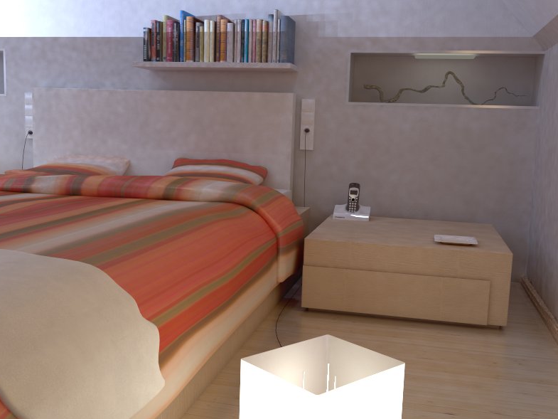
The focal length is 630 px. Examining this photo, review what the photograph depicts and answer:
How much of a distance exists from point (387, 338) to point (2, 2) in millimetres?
3194

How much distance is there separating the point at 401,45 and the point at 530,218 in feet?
3.83

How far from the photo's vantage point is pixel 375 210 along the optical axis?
11.8 feet

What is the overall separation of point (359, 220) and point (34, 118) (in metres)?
2.12

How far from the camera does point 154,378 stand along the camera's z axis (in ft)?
4.43

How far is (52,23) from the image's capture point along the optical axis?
12.8 ft

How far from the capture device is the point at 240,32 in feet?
11.3

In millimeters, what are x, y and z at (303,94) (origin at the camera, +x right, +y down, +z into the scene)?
(138, -654, 3611)

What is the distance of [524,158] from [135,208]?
7.08ft

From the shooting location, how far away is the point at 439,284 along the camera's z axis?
8.61ft

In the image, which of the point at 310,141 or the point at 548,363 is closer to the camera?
the point at 548,363

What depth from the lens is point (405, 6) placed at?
3.43 m

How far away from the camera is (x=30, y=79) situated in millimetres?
3986

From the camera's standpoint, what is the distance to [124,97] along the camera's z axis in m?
3.75

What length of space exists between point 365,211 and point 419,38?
99 centimetres

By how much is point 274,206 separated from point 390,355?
31.2 inches

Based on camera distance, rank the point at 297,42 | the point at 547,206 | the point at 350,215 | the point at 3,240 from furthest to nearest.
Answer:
1. the point at 297,42
2. the point at 350,215
3. the point at 547,206
4. the point at 3,240

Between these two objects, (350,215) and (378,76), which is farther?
(378,76)

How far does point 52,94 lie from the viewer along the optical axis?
3851mm

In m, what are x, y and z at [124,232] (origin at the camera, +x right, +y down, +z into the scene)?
(-0.44, 0.07, 1.80)

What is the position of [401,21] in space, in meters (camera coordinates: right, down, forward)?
(0.67, -1.02, 3.44)

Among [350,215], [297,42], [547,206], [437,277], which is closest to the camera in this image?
[437,277]
